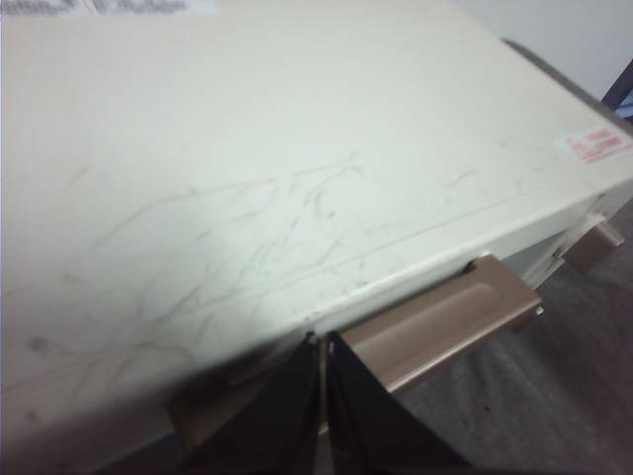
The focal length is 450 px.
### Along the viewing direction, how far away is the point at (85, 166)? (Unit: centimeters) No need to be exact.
14

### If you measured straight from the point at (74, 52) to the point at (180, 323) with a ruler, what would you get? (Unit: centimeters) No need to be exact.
13

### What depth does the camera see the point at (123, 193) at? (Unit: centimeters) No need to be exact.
14

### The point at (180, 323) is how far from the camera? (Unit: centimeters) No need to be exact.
12

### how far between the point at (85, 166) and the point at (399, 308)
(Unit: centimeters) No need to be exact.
11

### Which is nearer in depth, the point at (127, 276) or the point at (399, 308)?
point at (127, 276)

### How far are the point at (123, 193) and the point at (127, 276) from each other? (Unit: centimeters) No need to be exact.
3

